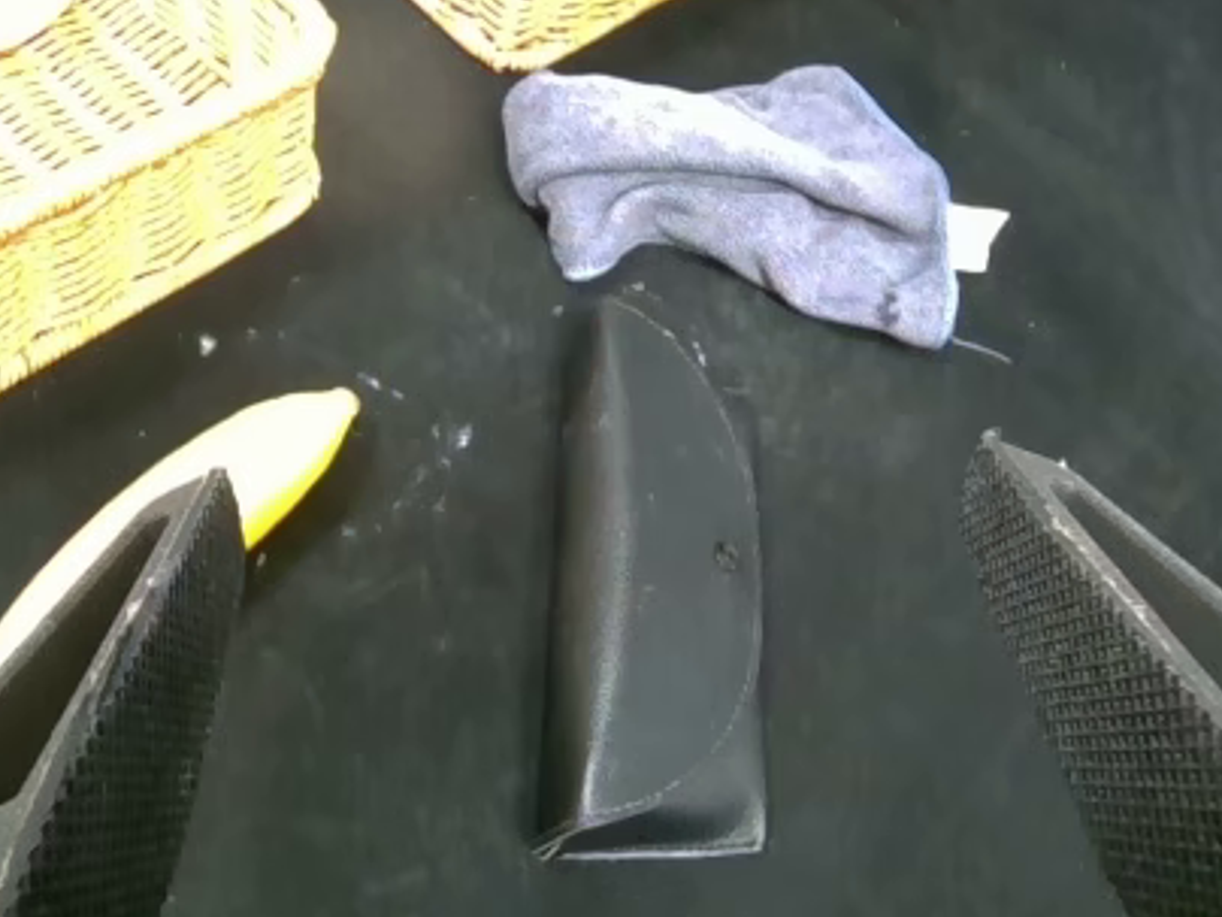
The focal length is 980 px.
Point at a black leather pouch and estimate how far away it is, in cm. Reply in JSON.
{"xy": [651, 761], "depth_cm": 26.4}
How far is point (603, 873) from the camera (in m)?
0.281
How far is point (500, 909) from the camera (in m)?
0.270
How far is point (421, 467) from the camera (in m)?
0.324
